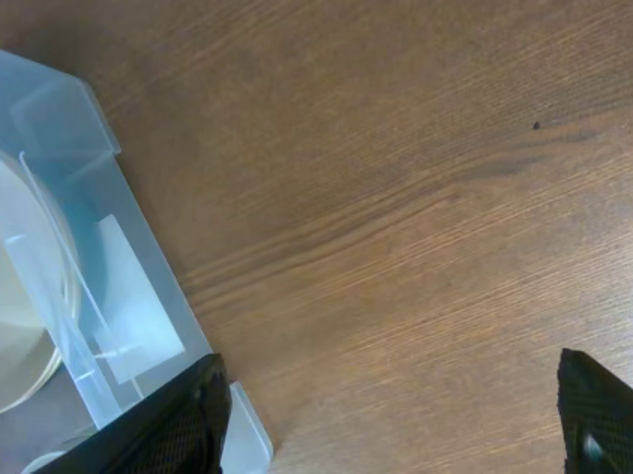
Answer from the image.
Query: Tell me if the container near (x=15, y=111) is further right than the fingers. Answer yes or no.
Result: no
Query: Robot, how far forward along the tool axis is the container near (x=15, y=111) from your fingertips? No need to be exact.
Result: 223 millimeters
